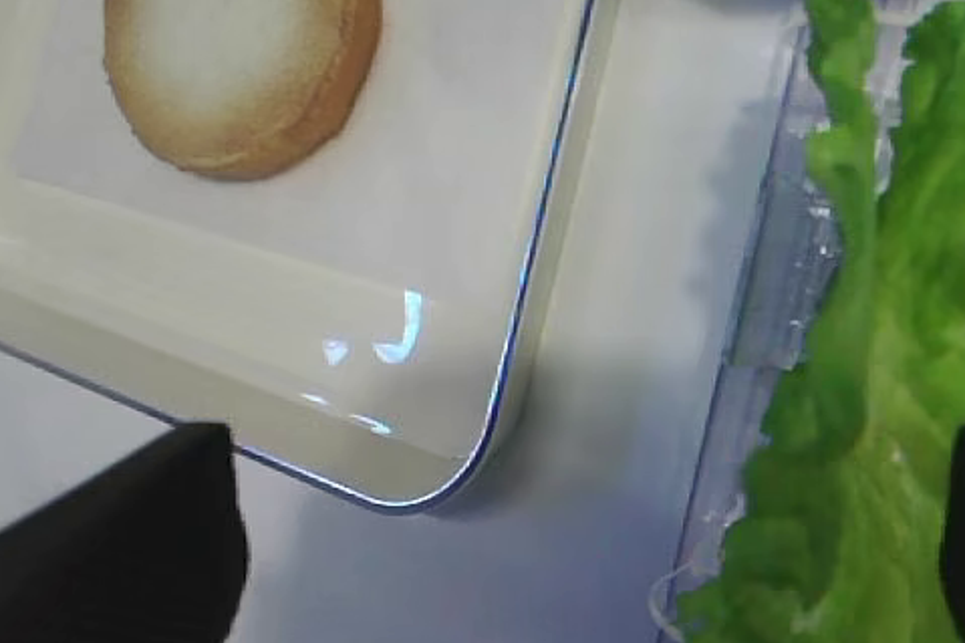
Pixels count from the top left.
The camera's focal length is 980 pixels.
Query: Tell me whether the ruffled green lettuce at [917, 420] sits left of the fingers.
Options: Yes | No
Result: No
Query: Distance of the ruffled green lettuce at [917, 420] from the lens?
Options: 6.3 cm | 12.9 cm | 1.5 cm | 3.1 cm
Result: 12.9 cm
